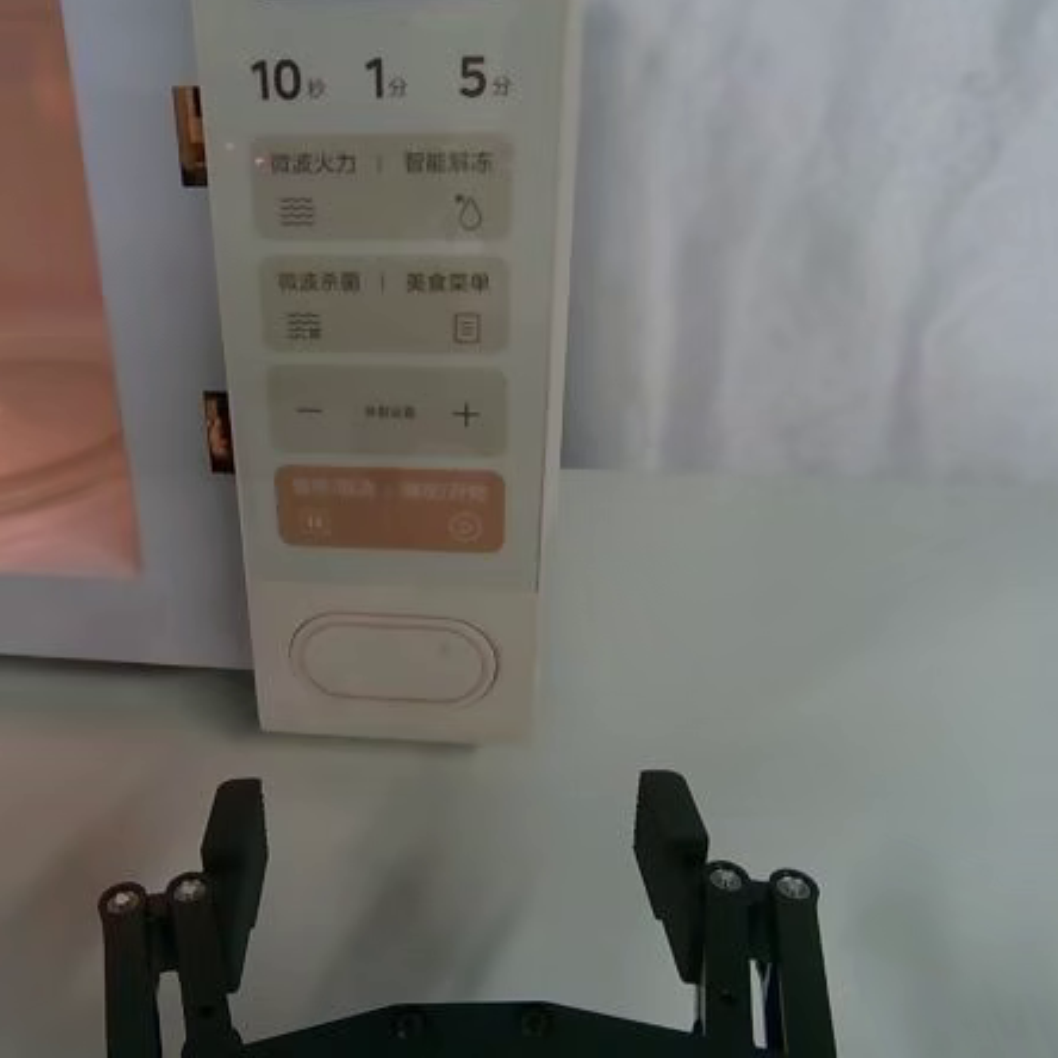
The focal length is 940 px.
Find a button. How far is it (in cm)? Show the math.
Location: (351, 654)
Endpoints: (291, 652), (495, 664)
Size in the image = sqrt((495 - 291)^2 + (664 - 652)^2) = 204 px
Physical size: about 5.7 cm
Distance from the camera = focal length * physical size / size in the image = 940 * 5.7 / 204 = 26.3 cm
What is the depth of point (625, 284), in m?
0.52
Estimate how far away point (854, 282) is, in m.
0.50
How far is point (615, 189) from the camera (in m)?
0.50
